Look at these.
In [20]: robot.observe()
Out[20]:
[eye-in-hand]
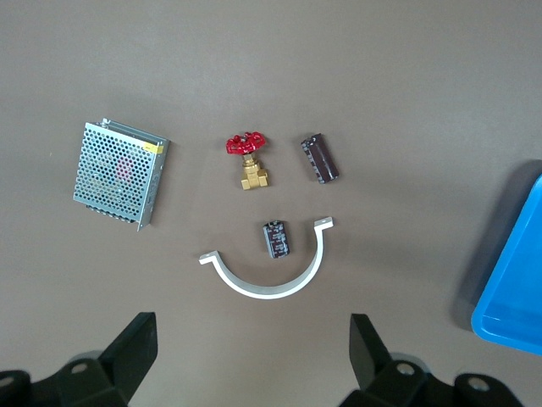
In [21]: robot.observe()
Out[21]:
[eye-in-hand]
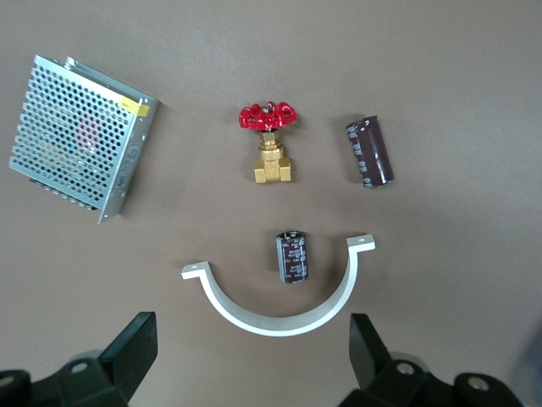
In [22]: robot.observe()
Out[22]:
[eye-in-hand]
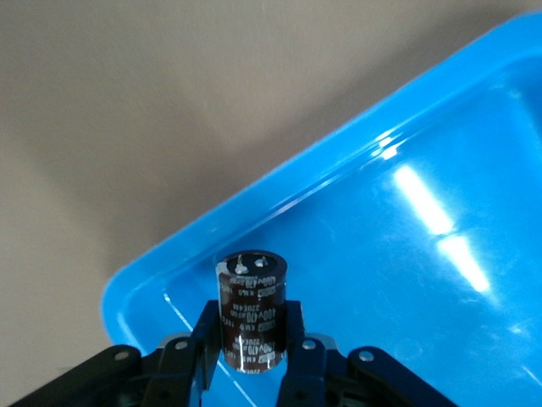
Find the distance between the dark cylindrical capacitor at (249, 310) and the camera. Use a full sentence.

The estimated depth of the dark cylindrical capacitor at (249, 310) from the camera is 13.1 centimeters.

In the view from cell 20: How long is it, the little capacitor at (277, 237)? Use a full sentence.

In the real world, the longest dimension of the little capacitor at (277, 237) is about 5.0 centimeters.

